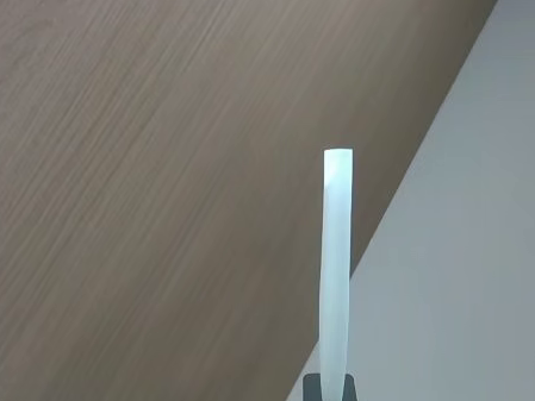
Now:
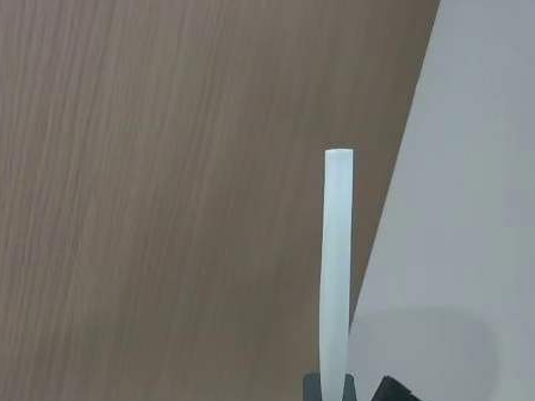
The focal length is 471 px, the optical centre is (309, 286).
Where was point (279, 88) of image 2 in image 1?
[255, 226]
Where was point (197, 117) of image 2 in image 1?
[178, 235]
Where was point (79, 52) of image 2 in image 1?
[95, 162]
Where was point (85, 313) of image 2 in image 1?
[3, 400]
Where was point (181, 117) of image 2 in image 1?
[164, 233]
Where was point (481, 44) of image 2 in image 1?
[428, 229]
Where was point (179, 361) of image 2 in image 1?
out of view
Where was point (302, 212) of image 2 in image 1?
[243, 337]
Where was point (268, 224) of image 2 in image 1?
[210, 342]
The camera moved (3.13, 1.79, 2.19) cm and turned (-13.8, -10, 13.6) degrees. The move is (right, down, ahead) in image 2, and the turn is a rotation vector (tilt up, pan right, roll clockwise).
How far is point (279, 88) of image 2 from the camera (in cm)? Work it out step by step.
In image 1: (255, 226)
Lens distortion: small
Corrected for the turn = (255, 226) rotated by (13.8, 10, -13.6) degrees = (309, 112)
Disparity in x = 309 − 279 = 30 px
Pixels from centre = 309 − 309 = 0 px
Depth = (focal length × move right − pixels from centre × move ahead) / disparity = (471 × 3.13 − 0 × 2.19) / 30 = (1474.23 − 0) / 30 = 1474.23 / 30 = 49.1 cm
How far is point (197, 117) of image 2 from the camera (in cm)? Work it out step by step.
In image 1: (178, 235)
Lens distortion: small
Corrected for the turn = (178, 235) rotated by (13.8, 10, -13.6) degrees = (237, 143)
Disparity in x = 237 − 197 = 40 px
Pixels from centre = 237 − 309 = -72 px
Depth = (focal length × move right − pixels from centre × move ahead) / disparity = (471 × 3.13 − (-72) × 2.19) / 40 = (1474.23 − (-157.68)) / 40 = 1631.91 / 40 = 40.8 cm
